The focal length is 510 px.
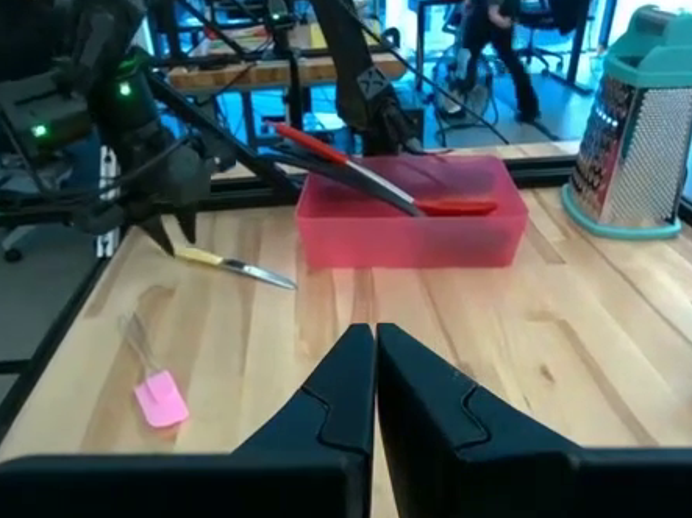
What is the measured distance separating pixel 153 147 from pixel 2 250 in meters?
2.467

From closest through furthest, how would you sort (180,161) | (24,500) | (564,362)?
(24,500)
(564,362)
(180,161)

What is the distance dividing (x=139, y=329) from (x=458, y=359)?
309mm

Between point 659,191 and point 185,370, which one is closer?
point 185,370

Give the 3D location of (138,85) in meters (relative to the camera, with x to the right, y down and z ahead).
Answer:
(-0.197, -0.165, 0.476)

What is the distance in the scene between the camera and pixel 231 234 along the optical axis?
2.199 feet

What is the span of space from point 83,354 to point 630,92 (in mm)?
627

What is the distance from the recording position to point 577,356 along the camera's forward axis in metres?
0.449

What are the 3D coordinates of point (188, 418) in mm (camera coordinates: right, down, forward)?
(-126, 128, 402)

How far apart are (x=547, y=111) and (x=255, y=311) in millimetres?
3555

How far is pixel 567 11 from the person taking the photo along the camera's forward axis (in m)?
3.811

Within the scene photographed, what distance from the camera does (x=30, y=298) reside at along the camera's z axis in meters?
2.086

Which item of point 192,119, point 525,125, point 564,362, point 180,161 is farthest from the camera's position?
point 525,125

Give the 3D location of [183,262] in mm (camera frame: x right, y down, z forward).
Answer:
(-196, 5, 610)

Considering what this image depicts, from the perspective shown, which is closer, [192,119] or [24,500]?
[24,500]

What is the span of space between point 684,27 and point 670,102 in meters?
0.073

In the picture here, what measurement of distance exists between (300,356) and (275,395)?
50 mm

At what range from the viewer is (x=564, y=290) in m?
0.532

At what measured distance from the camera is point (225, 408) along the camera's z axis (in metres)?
0.411

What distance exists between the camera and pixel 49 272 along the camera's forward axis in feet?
7.436

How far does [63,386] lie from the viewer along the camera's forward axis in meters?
0.437

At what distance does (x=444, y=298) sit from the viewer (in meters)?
0.529

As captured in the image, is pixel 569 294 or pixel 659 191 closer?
pixel 569 294
